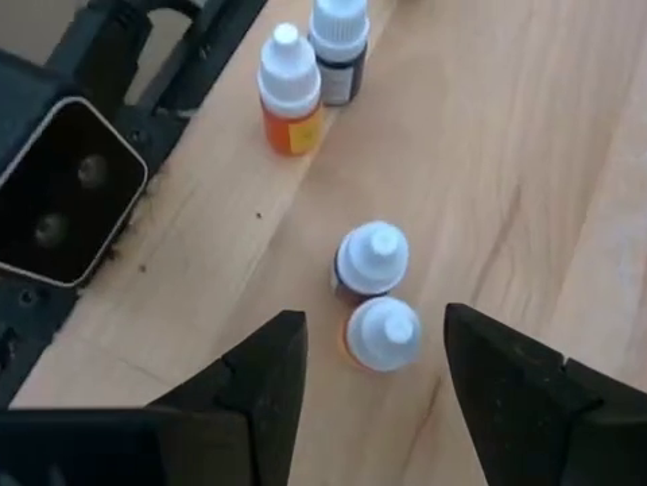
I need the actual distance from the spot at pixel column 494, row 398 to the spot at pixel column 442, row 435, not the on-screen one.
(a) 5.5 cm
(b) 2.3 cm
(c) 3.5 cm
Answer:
(a) 5.5 cm
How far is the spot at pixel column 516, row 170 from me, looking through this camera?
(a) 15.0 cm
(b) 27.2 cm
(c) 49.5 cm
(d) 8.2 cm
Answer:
(a) 15.0 cm
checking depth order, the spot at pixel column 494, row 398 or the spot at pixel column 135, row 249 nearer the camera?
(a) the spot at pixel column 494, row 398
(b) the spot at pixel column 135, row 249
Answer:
(a) the spot at pixel column 494, row 398
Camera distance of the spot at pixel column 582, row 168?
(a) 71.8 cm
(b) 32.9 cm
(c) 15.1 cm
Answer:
(c) 15.1 cm
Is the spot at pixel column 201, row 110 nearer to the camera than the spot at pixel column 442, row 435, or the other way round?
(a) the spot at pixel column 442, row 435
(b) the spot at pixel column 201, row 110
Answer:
(a) the spot at pixel column 442, row 435
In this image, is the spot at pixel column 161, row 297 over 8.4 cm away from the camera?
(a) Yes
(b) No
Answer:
(a) Yes
